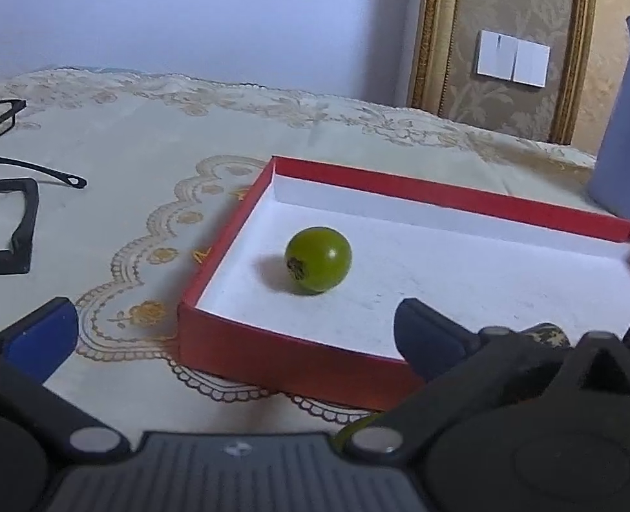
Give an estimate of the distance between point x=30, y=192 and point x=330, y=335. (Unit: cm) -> about 22.9 centimeters
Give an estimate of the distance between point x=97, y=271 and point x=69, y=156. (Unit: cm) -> about 18.5 centimeters
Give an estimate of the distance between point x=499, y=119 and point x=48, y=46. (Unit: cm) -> about 98.8 centimeters
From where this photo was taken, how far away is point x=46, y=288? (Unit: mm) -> about 224 millimeters
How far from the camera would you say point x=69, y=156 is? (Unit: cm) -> about 37.3 centimeters
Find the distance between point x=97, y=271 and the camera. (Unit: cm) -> about 24.5 centimeters
